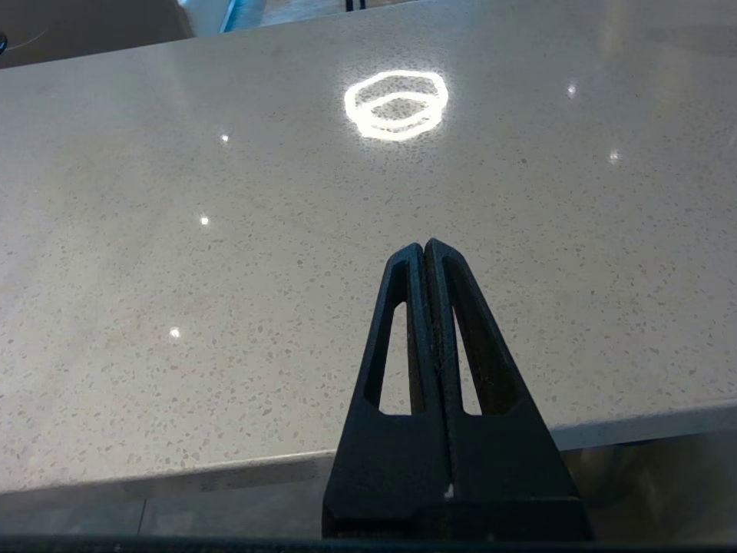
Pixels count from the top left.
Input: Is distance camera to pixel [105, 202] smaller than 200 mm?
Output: No
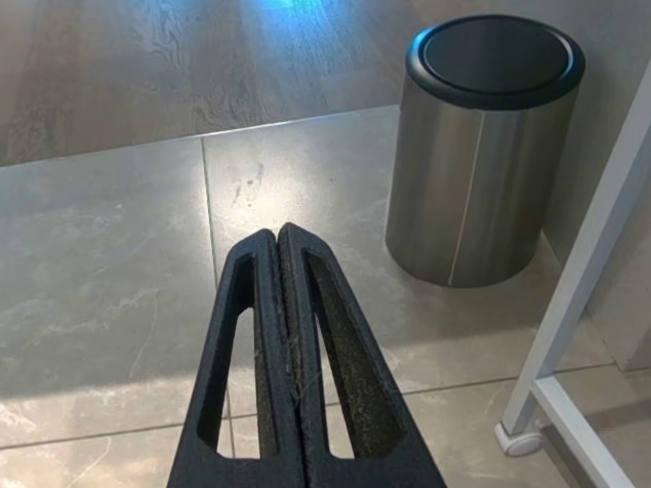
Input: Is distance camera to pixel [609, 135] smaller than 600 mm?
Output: No
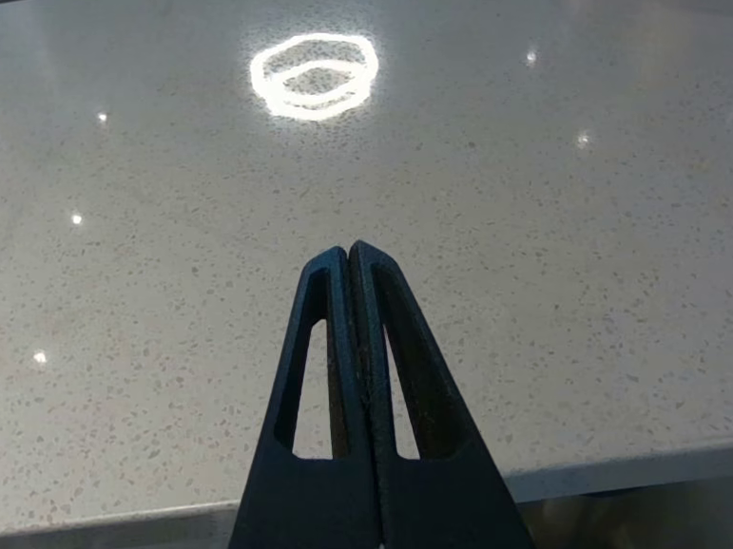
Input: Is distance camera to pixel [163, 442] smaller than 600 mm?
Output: Yes
